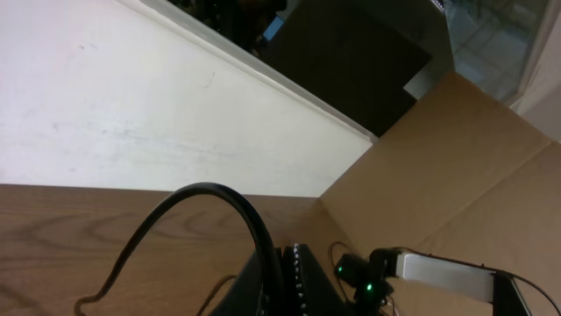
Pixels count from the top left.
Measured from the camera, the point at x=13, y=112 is 39 cm away.
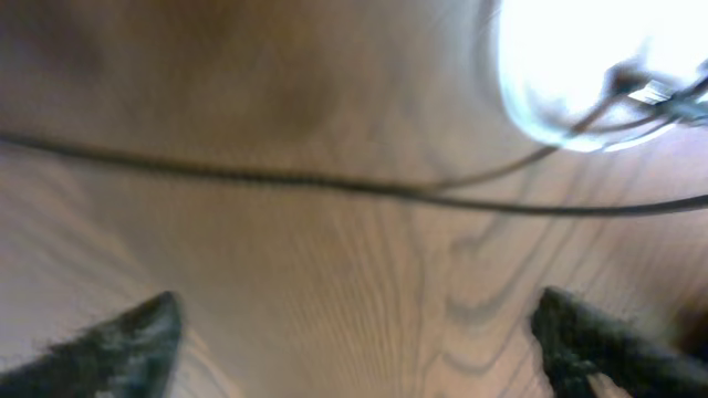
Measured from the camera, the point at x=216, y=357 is 29 cm away.
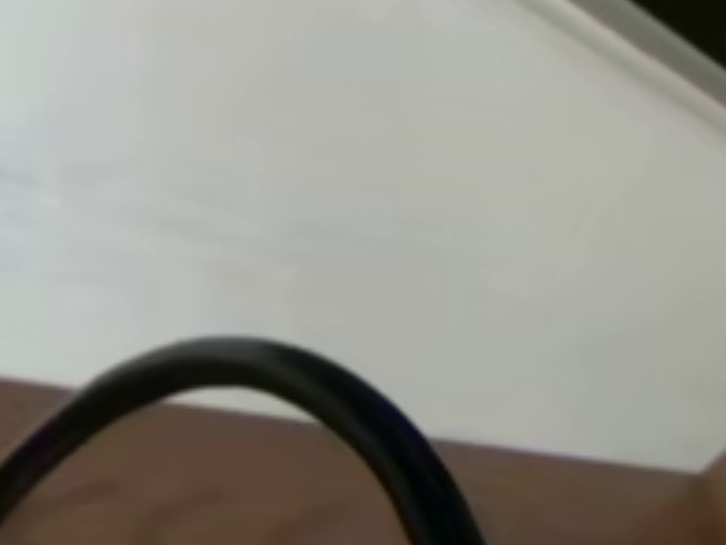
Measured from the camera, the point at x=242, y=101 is 64 cm away.
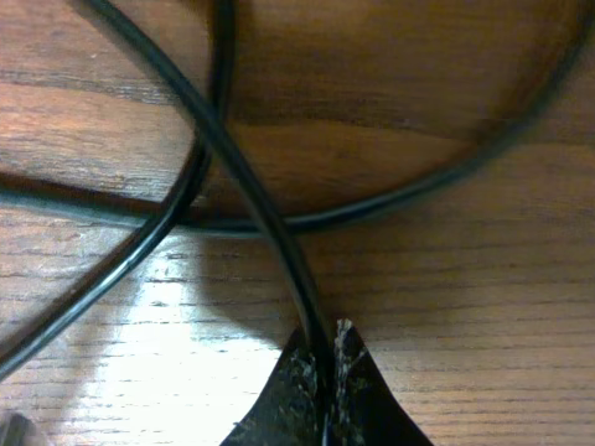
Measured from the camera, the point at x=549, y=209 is 9 cm away.
